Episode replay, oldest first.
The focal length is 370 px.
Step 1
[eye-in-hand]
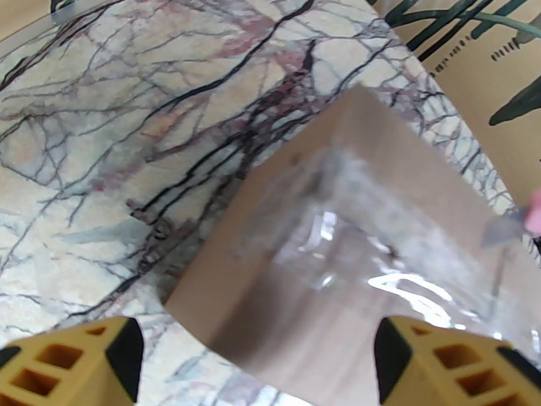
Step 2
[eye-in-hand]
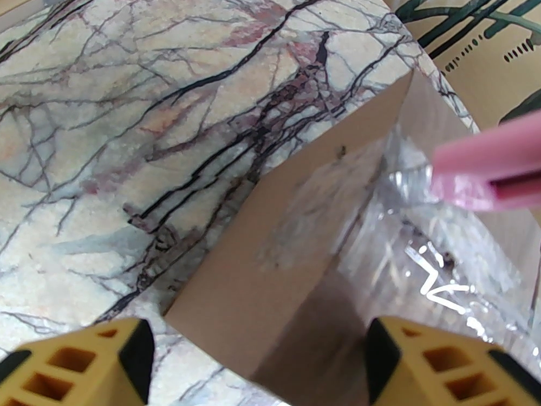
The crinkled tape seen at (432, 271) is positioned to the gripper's right.
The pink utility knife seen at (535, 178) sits 8.1 cm from the gripper's fingertips.
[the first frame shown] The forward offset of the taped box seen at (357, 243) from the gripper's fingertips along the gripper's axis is 3.6 cm.
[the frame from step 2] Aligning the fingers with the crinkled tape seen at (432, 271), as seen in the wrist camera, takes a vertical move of 0.3 cm up.
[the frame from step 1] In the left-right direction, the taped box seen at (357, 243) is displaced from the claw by 4.2 cm right.
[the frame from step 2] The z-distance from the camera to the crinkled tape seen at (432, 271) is 10.2 cm.
